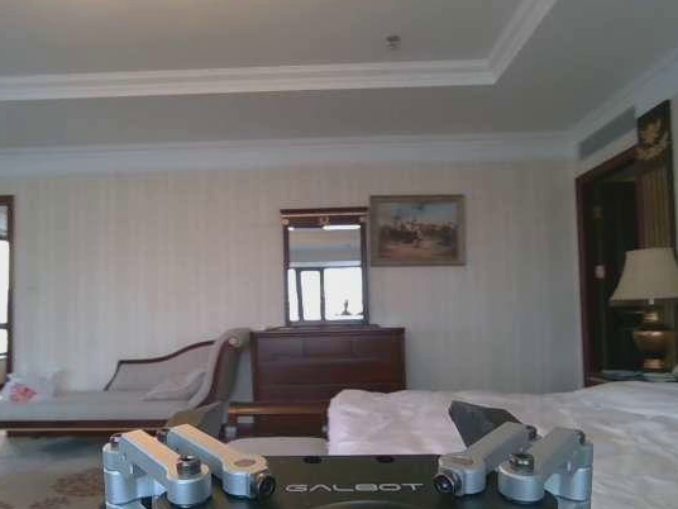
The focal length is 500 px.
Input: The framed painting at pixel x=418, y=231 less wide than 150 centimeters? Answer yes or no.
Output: Yes.
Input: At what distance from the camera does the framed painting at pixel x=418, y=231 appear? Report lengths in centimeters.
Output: Around 411.2 centimeters.
